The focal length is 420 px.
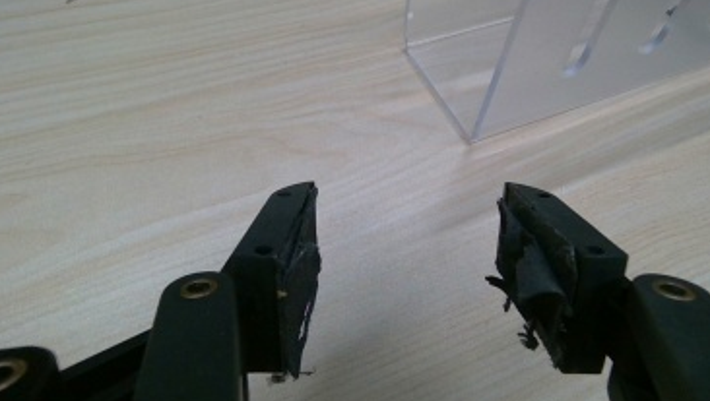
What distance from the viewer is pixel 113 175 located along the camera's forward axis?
0.17 m

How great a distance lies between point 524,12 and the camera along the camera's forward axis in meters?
0.12

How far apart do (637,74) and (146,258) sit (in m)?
0.21

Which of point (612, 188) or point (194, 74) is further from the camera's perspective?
point (194, 74)

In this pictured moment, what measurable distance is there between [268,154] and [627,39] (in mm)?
146

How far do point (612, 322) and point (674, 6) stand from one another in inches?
5.36

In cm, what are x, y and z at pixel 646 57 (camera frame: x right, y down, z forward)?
(12.2, -6.0, 16.9)

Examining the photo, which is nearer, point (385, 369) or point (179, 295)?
point (179, 295)

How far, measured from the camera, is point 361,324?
139 mm

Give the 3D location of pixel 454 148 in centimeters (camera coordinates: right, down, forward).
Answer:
(4.3, -2.2, 17.7)

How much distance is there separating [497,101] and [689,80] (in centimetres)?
12.3

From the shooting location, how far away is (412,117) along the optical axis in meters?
0.19

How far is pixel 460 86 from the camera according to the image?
193mm

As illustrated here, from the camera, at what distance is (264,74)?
0.651 feet

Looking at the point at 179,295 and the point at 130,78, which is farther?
the point at 130,78

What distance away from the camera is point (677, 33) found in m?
0.16

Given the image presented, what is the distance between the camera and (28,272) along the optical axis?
0.15 metres

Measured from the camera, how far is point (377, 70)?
0.20 metres

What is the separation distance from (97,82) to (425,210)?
159 mm

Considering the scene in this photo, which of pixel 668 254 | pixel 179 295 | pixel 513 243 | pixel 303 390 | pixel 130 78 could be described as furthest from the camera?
pixel 130 78

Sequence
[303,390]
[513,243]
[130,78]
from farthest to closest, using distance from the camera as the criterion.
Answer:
[130,78] → [303,390] → [513,243]

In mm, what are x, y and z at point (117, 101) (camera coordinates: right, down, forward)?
(-105, -44, 189)

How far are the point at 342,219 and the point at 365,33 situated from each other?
109 millimetres
